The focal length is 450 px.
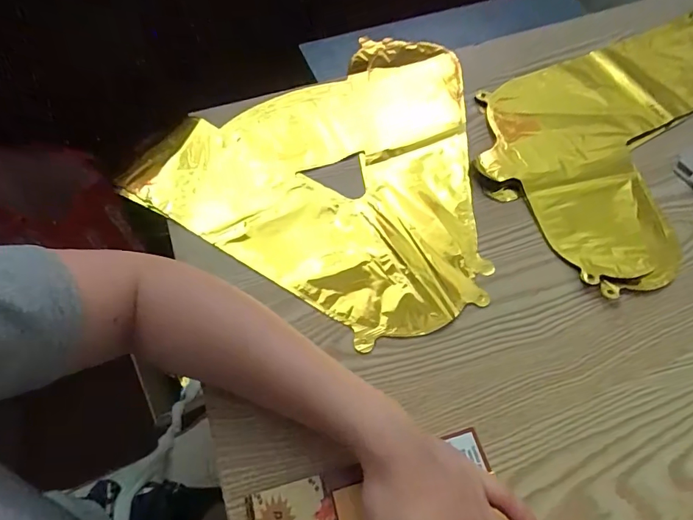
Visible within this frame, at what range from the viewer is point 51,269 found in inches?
10.22

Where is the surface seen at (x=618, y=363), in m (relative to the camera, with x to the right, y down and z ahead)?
(0.212, 0.080, 0.353)

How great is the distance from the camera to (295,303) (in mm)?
373

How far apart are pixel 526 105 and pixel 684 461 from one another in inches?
13.90

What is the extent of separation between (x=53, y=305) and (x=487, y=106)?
17.22 inches

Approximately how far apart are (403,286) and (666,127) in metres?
0.359

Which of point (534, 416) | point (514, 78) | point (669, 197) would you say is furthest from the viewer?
point (514, 78)

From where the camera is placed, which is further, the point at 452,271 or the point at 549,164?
the point at 549,164

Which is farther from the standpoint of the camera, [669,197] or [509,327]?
[669,197]

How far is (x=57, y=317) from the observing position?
0.837ft

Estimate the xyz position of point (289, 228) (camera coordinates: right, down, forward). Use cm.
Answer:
(-5.2, -2.9, 40.8)

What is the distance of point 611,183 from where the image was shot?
1.436 feet

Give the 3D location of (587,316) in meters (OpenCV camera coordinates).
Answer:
(0.199, 0.046, 0.373)

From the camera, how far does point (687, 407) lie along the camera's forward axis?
33.8 cm

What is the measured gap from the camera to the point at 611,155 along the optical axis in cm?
45.7

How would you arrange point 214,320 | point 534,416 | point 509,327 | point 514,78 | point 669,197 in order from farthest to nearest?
1. point 514,78
2. point 669,197
3. point 509,327
4. point 534,416
5. point 214,320

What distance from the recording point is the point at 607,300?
1.236 ft

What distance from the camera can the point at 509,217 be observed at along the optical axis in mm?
422

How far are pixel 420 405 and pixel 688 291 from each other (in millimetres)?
254

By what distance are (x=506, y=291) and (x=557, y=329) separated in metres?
0.049

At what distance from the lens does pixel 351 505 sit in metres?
0.299
